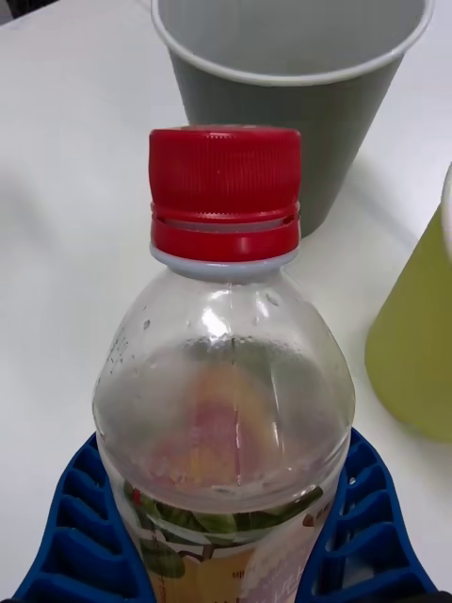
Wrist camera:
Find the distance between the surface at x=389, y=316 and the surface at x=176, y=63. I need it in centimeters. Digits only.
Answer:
25.6
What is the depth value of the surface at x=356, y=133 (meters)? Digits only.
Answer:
0.307
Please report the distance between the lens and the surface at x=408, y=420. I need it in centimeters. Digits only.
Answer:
34.4
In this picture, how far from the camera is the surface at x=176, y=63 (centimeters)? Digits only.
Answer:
26.8
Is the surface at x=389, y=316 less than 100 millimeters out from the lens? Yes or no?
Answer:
no
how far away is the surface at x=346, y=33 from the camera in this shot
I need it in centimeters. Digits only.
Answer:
35.4
